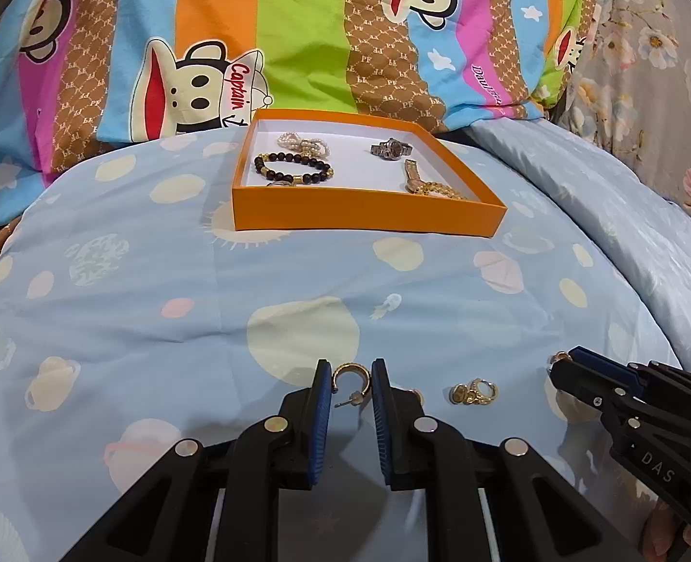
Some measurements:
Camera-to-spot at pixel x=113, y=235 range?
6.6 inches
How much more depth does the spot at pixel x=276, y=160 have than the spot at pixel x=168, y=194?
2.3 inches
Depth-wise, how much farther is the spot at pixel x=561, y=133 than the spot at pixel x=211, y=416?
21.0 inches
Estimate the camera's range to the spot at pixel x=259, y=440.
2.7 inches
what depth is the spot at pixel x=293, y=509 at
3.4 inches
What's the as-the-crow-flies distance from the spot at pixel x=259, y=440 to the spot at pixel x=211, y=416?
2.1 inches
